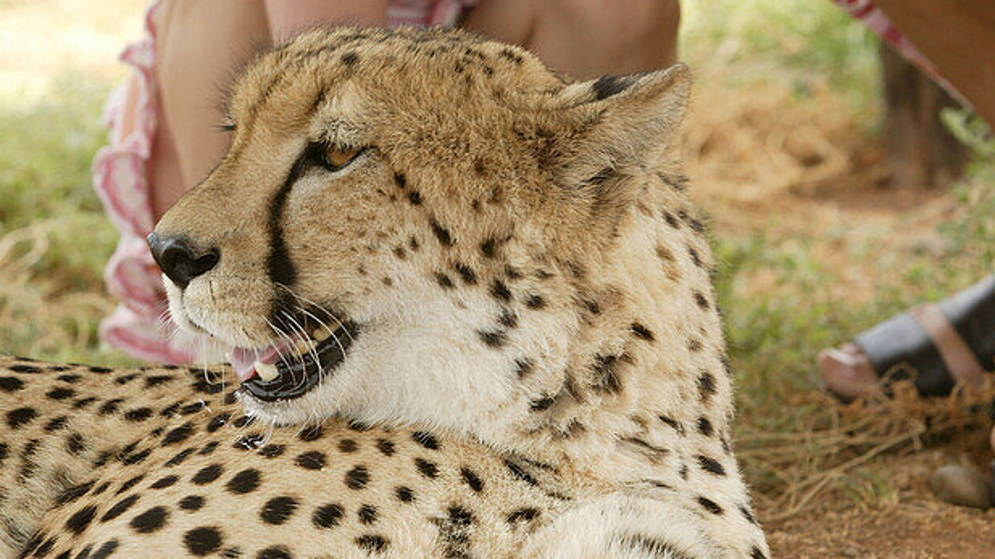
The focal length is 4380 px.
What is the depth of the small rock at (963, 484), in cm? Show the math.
Endpoints: (930, 484), (989, 484)
Real size: about 3.3 cm
Size in pixels = 989 - 930 = 59 px
Distance from the camera = focal length * real size / size in pixels = 4380 * 3.3 / 59 = 245.0 cm
